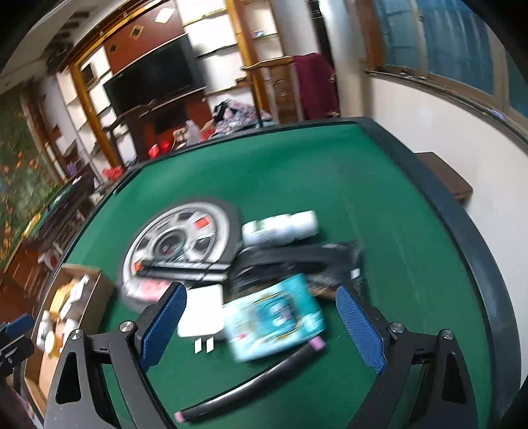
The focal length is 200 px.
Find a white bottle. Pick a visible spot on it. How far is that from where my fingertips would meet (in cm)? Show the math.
Where the fingertips would meet: at (262, 284), depth ≈ 12.9 cm
White bottle: at (280, 226), depth ≈ 21.8 cm
Forward = object depth − fingertip depth = 21.8 − 12.9 = 8.9 cm
Right of the fingertips ≈ 2.1 cm
Down from the fingertips ≈ -3.8 cm
Total distance = √(forward² + right² + down²) = √(8.9² + 2.1² + (-3.8)²) = 9.9 cm
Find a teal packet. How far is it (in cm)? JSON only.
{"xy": [273, 322], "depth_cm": 15.1}
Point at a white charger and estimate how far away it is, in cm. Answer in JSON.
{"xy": [201, 312], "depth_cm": 17.2}
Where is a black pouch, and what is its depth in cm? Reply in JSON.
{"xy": [297, 260], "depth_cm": 17.2}
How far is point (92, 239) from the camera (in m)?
0.38
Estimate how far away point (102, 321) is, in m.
0.21
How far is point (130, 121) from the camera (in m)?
0.83
